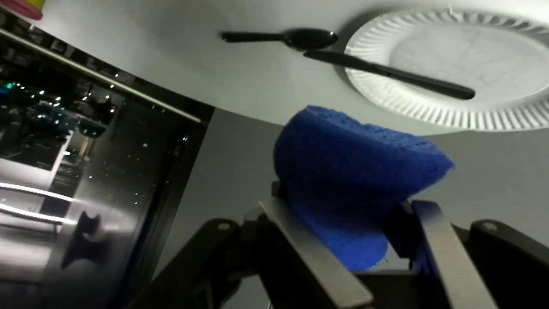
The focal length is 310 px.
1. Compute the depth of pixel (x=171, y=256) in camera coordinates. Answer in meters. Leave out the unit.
1.665
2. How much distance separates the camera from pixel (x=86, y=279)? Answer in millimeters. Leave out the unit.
2380
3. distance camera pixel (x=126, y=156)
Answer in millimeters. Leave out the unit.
2564
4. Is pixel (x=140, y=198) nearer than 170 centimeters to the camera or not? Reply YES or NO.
NO
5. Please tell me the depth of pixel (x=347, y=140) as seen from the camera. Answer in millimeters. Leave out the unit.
118
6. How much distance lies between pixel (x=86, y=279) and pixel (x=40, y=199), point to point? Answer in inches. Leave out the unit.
47.1
